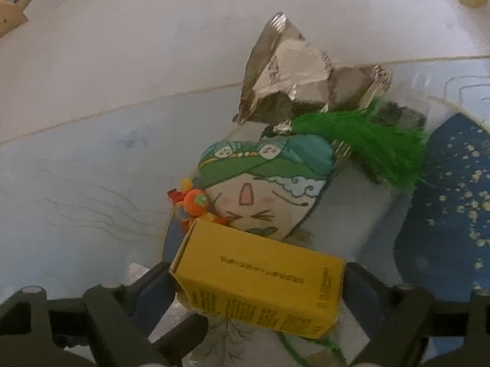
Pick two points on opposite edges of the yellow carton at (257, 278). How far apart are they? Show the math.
Actual size: about 3.4 cm
Edges: (245, 322), (269, 239)
Size in pixels = sqrt((269 - 245)^2 + (322 - 239)^2) = 86 px
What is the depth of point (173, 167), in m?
0.265
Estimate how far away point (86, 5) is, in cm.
47.4
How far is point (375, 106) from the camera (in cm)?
20.3
